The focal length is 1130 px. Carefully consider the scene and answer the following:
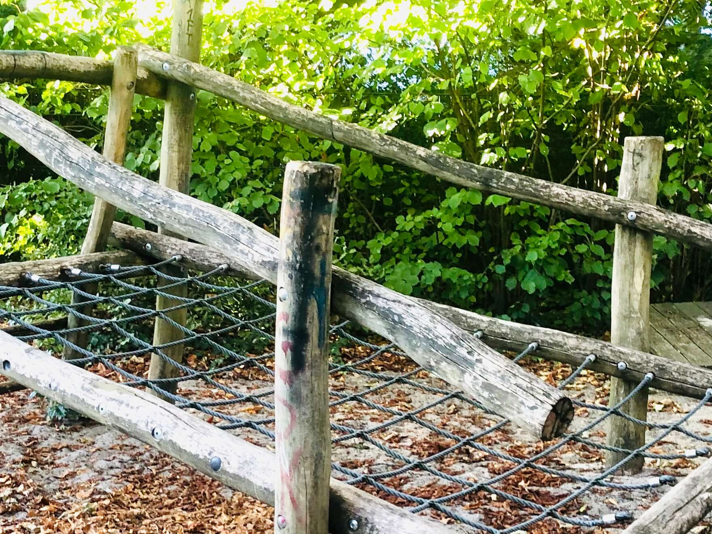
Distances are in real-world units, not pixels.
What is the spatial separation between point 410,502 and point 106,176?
1457 mm

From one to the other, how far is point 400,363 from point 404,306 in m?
4.14

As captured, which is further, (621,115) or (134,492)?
(621,115)

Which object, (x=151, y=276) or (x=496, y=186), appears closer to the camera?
(x=496, y=186)

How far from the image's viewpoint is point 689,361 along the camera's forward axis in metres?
5.93

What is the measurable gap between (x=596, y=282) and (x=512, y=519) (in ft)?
10.8

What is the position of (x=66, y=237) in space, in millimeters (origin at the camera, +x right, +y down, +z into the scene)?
(-1658, -169, 6463)

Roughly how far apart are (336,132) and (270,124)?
74.2 inches

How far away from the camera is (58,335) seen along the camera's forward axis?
4.04m

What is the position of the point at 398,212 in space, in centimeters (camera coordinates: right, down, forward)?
(27, -35, 730)

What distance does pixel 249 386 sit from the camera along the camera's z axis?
6201 millimetres

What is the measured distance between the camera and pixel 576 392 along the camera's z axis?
21.1 feet

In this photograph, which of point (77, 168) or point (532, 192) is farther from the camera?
point (532, 192)

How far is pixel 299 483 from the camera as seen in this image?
278 cm

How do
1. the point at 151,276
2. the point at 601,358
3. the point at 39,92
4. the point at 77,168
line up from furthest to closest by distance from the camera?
the point at 39,92, the point at 151,276, the point at 601,358, the point at 77,168

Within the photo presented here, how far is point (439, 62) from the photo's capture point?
6.83 m

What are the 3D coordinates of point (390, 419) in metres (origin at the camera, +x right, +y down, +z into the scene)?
(0.13, 0.56, 4.17)

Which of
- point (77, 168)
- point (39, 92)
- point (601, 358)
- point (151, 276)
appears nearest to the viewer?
point (77, 168)

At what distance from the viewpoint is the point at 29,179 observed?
7.14 metres

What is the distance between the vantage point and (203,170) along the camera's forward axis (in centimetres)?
650

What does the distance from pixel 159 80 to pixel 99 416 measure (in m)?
2.19

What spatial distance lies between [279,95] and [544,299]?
2.20 meters

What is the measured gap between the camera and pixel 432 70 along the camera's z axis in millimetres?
6837
